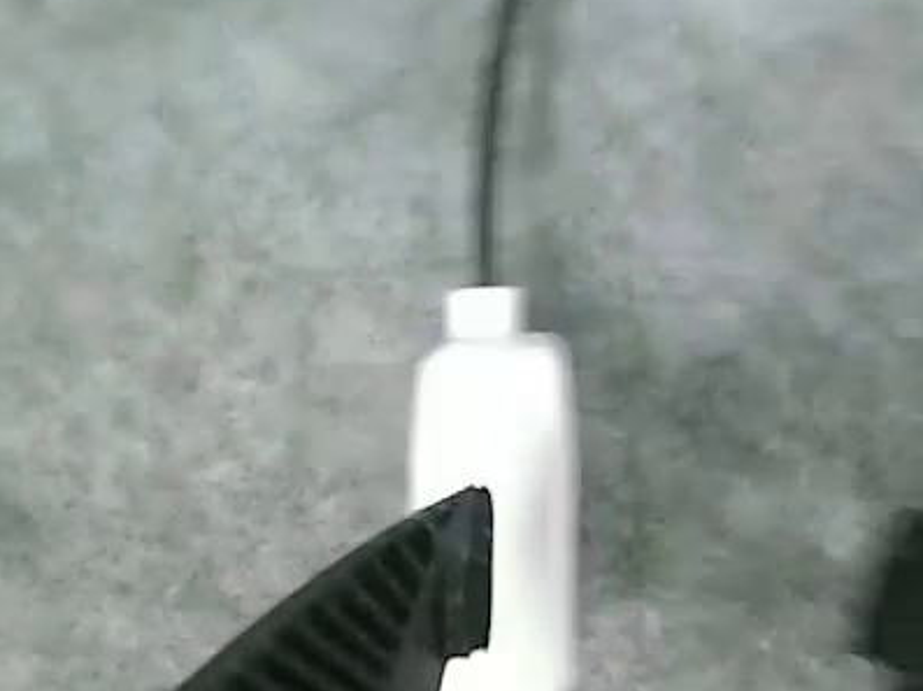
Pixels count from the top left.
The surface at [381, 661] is 0.070 m above the table.
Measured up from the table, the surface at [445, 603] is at 0.055 m.
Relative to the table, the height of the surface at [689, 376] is 0.000 m.
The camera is 0.166 m above the table.
